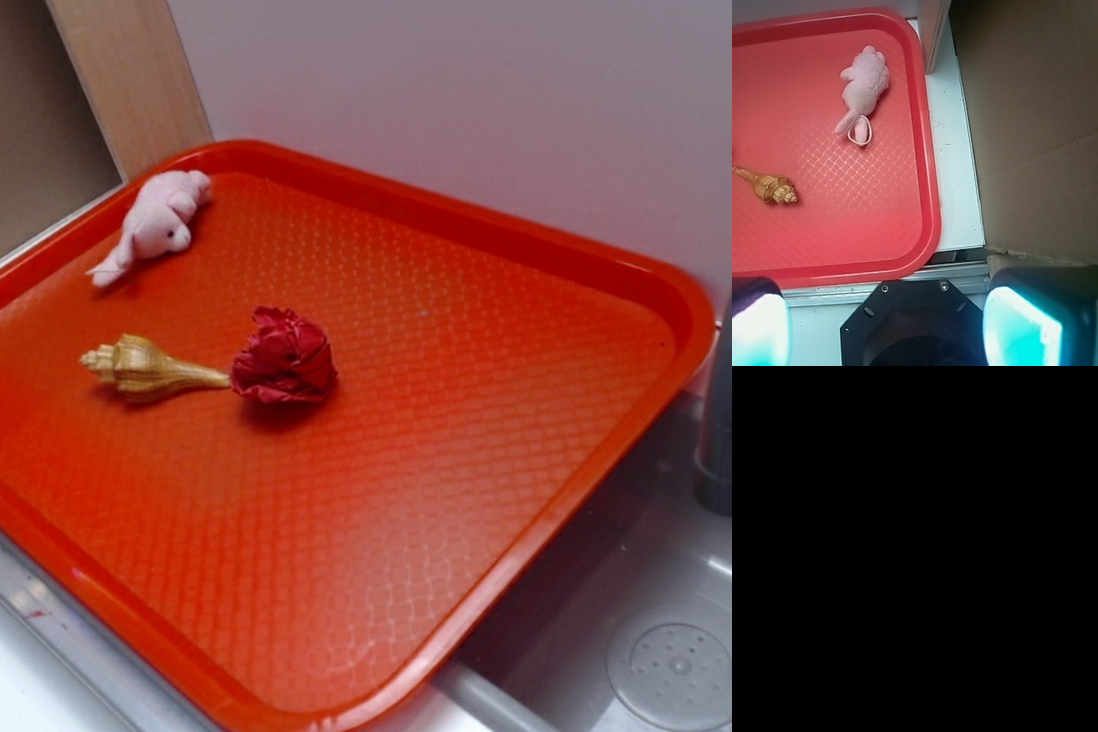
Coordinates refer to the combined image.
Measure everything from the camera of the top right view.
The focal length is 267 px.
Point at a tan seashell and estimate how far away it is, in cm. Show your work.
Location: (771, 187)
Edges: (761, 199), (767, 174)
Apparent size = sqrt((767 - 761)^2 + (199 - 174)^2) = 26 px
Real size: about 2.7 cm
Depth = focal length * real size / apparent size = 267 * 2.7 / 26 = 27.7 cm
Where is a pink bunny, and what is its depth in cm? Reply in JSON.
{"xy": [863, 90], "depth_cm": 27.6}
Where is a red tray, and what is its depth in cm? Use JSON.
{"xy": [928, 201], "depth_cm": 28.8}
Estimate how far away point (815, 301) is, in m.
0.295
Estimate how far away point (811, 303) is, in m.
0.296
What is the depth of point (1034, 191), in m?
0.193
